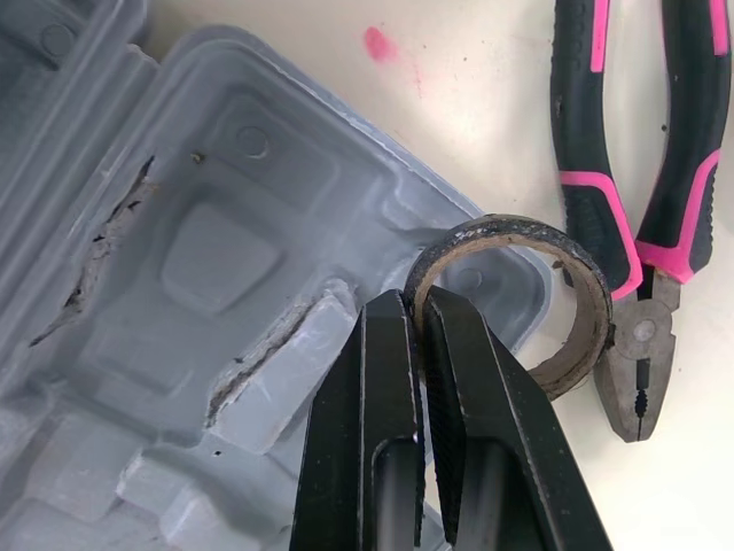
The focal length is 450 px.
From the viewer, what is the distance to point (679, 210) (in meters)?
0.134

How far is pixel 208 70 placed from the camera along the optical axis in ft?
0.336

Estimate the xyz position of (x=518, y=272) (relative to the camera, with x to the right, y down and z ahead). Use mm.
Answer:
(44, -1, 128)

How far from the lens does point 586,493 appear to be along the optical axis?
54mm

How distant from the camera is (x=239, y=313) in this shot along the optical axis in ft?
0.410

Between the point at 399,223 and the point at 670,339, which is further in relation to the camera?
the point at 670,339

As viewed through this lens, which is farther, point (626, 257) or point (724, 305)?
point (724, 305)

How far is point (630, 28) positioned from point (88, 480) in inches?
8.10

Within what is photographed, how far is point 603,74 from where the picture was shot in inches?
5.15

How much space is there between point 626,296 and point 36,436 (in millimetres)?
174

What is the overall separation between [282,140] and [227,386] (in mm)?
71

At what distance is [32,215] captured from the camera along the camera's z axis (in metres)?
0.103

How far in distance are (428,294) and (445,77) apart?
2.78 inches

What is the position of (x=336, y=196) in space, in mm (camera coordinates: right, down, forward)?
(-8, -21, 120)

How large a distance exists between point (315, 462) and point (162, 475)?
3.89 inches

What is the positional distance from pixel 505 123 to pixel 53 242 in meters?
0.122

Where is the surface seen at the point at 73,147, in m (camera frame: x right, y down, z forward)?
(-0.065, -0.029, 0.099)

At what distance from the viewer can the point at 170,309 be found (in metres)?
0.122

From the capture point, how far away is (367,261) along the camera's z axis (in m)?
0.126

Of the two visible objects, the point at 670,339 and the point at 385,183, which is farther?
the point at 670,339

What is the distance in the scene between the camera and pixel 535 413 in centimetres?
6.2
